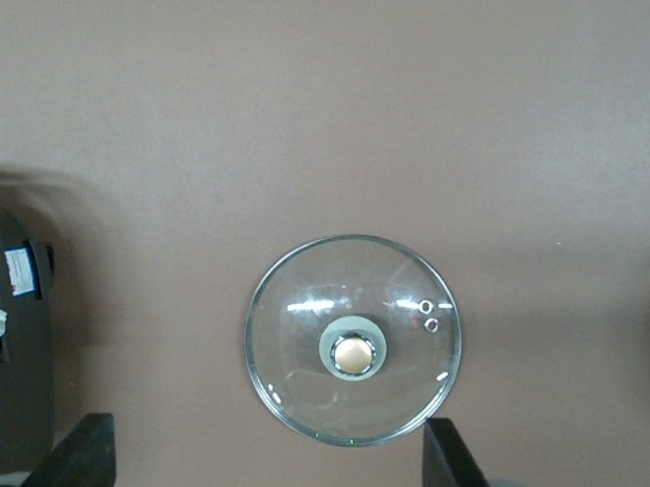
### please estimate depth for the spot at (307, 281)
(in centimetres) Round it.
The distance between the lens and the spot at (307, 281) is 59 cm.

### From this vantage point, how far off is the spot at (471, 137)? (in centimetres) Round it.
Measured from the camera, the spot at (471, 137) is 57 cm away.

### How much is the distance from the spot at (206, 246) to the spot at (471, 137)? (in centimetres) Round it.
The straight-line distance between the spot at (206, 246) and the spot at (471, 137) is 31 cm.

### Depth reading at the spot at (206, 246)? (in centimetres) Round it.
Looking through the camera, the spot at (206, 246) is about 59 cm away.

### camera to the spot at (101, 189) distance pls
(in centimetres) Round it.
The distance between the lens and the spot at (101, 189) is 59 cm.

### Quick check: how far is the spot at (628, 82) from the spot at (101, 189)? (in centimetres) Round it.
The direct distance between the spot at (628, 82) and the spot at (101, 189) works out to 59 cm.

